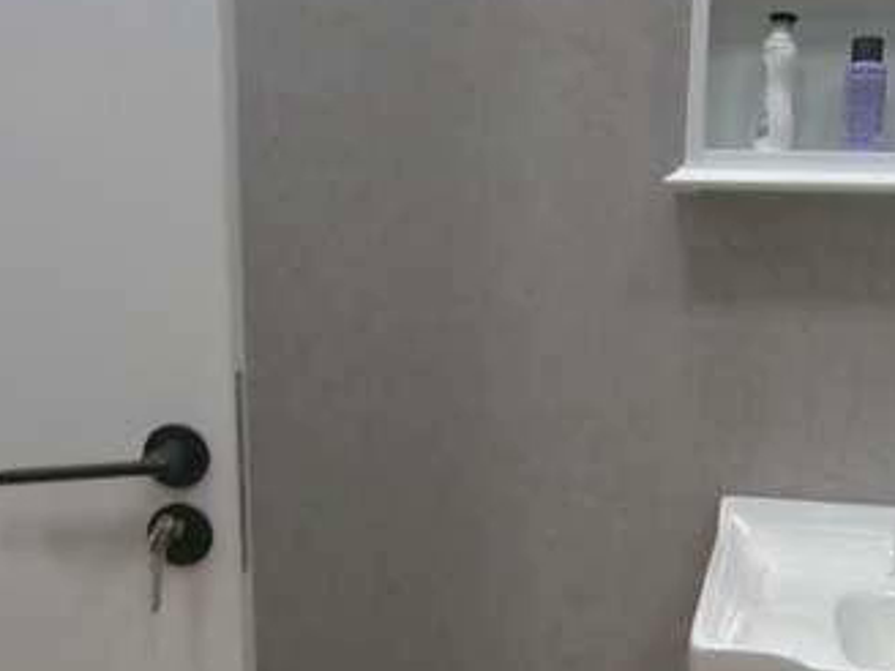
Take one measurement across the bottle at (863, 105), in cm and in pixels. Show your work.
True size ≈ 11.9 cm
Opposite edges: (861, 149), (868, 37)
Size in pixels = sqrt((868 - 861)^2 + (149 - 37)^2) = 112 px
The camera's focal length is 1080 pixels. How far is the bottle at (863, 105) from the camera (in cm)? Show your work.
Distance from the camera = focal length * true size / size in pixels = 1080 * 11.9 / 112 = 114.8 cm
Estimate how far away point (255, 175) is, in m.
1.383
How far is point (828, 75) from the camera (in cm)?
123.6
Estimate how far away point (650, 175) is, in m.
1.297
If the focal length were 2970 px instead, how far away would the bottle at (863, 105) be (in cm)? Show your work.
Distance from the camera = focal length * true size / size in pixels = 2970 * 11.9 / 112 = 315.6 cm
